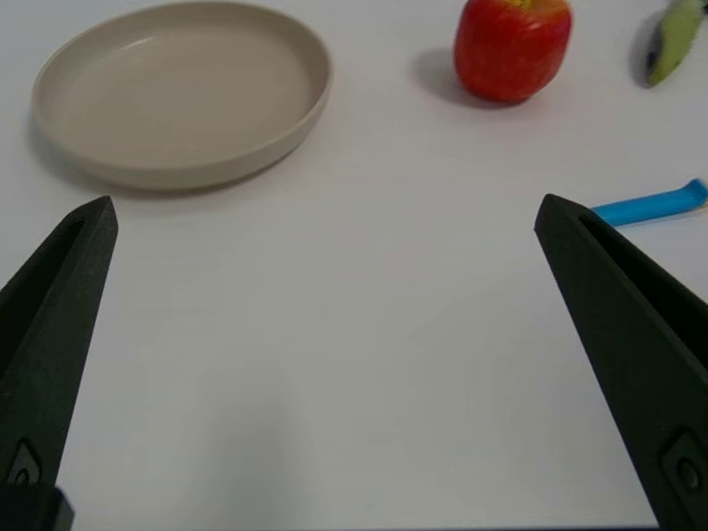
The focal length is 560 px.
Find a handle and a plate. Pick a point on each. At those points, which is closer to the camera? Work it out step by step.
Handle: at (666, 203), depth ≈ 32.6 cm
Plate: at (181, 93), depth ≈ 42.6 cm
Depths: 32.6 < 42.6
Answer: handle
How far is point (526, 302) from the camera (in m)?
0.291
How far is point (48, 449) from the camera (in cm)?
8.1
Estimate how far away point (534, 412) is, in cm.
25.0
